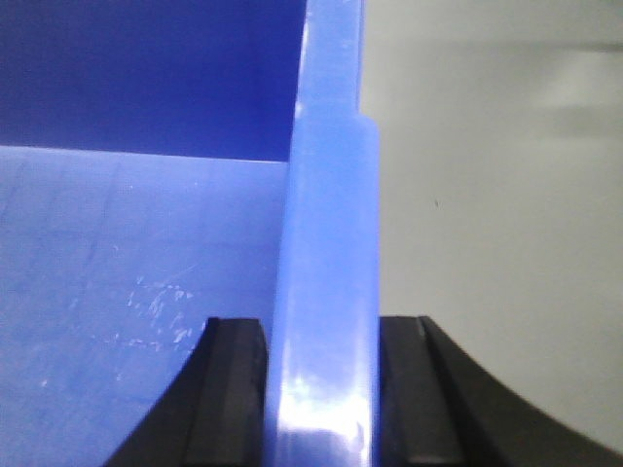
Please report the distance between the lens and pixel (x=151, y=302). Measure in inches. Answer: 10.3 in
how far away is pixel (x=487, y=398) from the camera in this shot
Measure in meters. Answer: 0.081 m
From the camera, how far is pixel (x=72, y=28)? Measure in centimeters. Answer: 22.1 cm
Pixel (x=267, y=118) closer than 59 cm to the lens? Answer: Yes
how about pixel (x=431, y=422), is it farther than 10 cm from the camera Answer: No
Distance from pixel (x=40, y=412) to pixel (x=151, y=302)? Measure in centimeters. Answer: 8.2 cm
